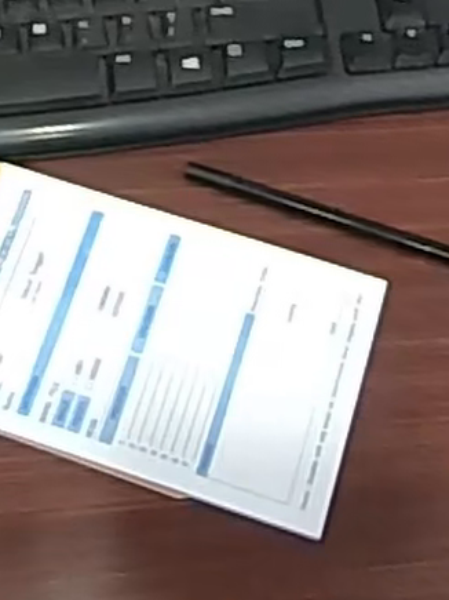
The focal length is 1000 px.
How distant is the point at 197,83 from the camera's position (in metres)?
0.420

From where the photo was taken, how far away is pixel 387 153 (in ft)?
1.428

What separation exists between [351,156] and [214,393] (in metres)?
0.122

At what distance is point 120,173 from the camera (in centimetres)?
41.5

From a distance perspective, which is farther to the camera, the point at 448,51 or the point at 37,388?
the point at 448,51

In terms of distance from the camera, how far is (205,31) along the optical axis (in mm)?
424

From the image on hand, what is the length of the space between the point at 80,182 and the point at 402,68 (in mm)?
145

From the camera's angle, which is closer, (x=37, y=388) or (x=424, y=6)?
(x=37, y=388)

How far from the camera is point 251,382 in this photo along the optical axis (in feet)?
1.280

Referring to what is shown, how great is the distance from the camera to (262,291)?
1.318ft

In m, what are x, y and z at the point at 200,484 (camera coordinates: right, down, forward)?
(-0.009, 0.069, 0.377)

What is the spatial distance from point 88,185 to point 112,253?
3.2 cm

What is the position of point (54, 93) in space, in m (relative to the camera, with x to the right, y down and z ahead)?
(-0.071, -0.086, 0.411)

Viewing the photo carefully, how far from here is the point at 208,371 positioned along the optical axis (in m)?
0.390

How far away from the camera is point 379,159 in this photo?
1.425 ft

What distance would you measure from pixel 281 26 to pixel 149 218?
10.0 centimetres

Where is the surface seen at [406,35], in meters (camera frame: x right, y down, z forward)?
(0.077, -0.112, 0.431)

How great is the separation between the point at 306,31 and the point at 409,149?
0.221ft

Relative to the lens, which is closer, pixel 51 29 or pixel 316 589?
pixel 316 589

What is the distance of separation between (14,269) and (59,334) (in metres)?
0.033

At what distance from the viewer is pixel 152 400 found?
0.385 metres
